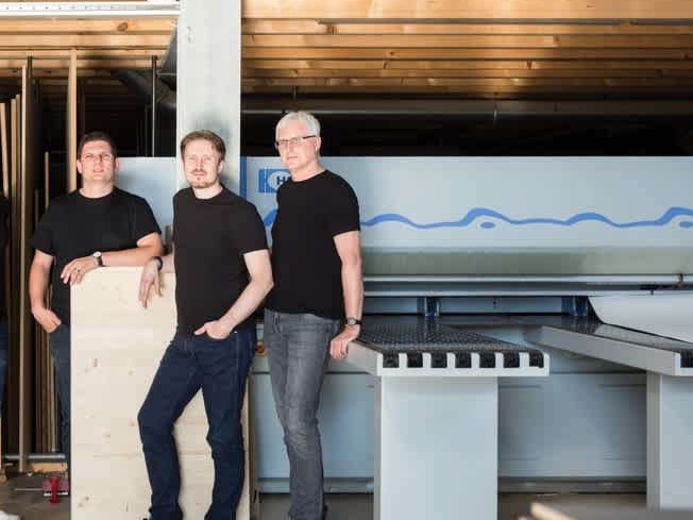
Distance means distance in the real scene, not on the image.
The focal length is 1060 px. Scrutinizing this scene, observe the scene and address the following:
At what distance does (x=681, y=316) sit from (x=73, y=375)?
2407 mm

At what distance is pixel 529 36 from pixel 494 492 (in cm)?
223

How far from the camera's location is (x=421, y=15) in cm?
421

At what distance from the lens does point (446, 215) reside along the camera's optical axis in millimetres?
4442

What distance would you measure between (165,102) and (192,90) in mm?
1996

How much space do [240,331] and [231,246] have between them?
0.96 feet

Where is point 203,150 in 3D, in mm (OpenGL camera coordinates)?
(-465, 356, -3421)

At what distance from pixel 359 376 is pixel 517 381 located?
2.25 ft

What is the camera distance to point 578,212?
14.6 feet

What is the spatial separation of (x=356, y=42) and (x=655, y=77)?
1.88 meters

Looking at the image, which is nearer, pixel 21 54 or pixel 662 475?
pixel 662 475

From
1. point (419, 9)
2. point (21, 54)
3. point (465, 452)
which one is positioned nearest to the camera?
point (465, 452)

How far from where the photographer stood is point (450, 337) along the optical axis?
3.71 meters

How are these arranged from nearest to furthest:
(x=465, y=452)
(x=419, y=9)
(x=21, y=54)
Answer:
(x=465, y=452), (x=419, y=9), (x=21, y=54)

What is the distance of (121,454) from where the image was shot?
3.76m

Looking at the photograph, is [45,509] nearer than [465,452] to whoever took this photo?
No

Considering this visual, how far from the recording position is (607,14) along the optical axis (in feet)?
14.0

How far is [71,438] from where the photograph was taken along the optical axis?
3.73m

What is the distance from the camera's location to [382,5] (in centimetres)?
421

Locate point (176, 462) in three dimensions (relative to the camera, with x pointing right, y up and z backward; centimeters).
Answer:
(-59, -70, -368)

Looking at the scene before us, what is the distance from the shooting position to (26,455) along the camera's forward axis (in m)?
4.92

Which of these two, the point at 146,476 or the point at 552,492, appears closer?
the point at 146,476

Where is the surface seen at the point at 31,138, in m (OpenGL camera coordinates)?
(-1.49, 0.57, -4.96)
